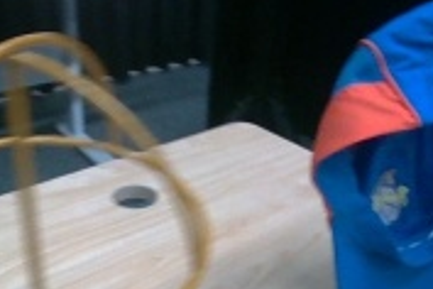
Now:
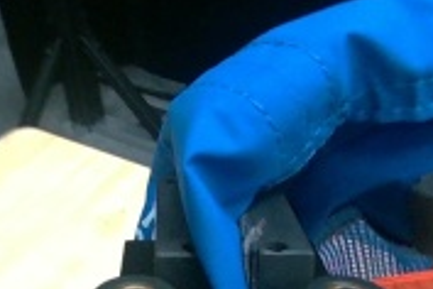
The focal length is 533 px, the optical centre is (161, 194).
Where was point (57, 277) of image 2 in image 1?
[263, 211]
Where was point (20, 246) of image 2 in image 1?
[237, 187]
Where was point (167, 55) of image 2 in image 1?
hidden
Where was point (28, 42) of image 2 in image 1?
[224, 93]
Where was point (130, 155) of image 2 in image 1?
hidden
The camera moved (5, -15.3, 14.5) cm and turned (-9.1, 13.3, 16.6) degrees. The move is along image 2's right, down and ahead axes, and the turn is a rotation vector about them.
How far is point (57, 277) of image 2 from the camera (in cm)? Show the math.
Same point in image 1: (263, 211)
Lens distortion: small
With the camera's turn undone = (263, 211) rotated by (9.1, -13.3, -16.6) degrees = (128, 115)
Disparity in y = 115 - 277 = -162 px
Pixels from centre = 115 - 194 = -79 px
Depth = (focal length * move down - pixels from centre * move ahead) / disparity = (533 * (-15.3) - (-79) * 14.5) / (-162) = (-8154.9 - (-1145.5)) / (-162) = -7009.4 / (-162) = 43.3 cm
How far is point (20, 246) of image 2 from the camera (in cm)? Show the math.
Same point in image 1: (237, 187)
Lens distortion: small
With the camera's turn undone = (237, 187) rotated by (9.1, -13.3, -16.6) degrees = (97, 99)
Disparity in y = 99 - 246 = -147 px
Pixels from centre = 99 - 194 = -95 px
Depth = (focal length * move down - pixels from centre * move ahead) / disparity = (533 * (-15.3) - (-95) * 14.5) / (-147) = (-8154.9 - (-1377.5)) / (-147) = -6777.4 / (-147) = 46.1 cm
